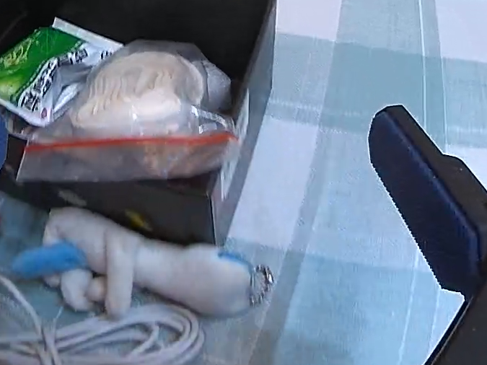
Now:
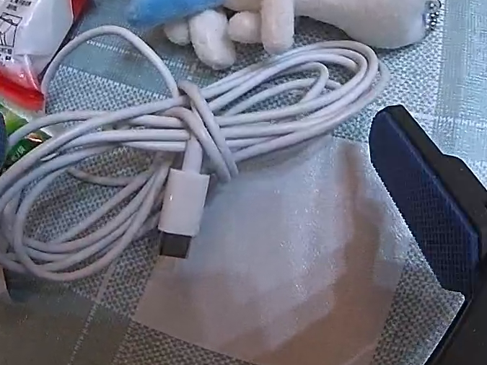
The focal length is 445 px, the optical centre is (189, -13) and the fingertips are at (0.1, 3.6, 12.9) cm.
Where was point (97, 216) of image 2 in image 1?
out of view
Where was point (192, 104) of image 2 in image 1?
[46, 344]
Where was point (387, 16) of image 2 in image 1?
[208, 301]
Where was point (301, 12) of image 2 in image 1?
[142, 287]
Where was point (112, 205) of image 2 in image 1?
out of view
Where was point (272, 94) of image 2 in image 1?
[114, 340]
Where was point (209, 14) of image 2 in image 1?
[75, 271]
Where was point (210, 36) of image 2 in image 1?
[73, 289]
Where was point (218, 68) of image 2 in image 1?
[79, 310]
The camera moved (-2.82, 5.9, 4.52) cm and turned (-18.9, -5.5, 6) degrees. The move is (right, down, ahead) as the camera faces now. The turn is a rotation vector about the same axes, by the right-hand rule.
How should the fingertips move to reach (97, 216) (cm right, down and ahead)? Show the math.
In image 1: out of view, so can't triangulate
Estimated depth ≈ 11.6 cm
Right of the camera ≈ -2.7 cm
Down from the camera ≈ 6.7 cm
Offset = (right, down, depth) - fingertips = (-2.7, 6.7, 11.6) - (0.1, 3.6, 12.9) = (-2.8, 3.1, -1.3) cm
Is that point where the fingertips would close? no
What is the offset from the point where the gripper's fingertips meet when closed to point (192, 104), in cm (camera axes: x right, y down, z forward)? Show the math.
In image 1: (46, 344)
Lens distortion: too large to triangulate
Estimated depth ≈ 11.3 cm
Right of the camera = (x - centre x) × depth / focal length = (192 - 189) × 11.3 / 445 = 0.1 cm
Down from the camera = (y - centre y) × depth / focal length = (104 - (-13)) × 11.3 / 445 = 3.0 cm
Offset = (right, down, depth) - fingertips = (0.1, 3.0, 11.3) - (0.1, 3.6, 12.9) = (0.0, -0.6, -1.6) cm
Is that point where the fingertips would close? maybe
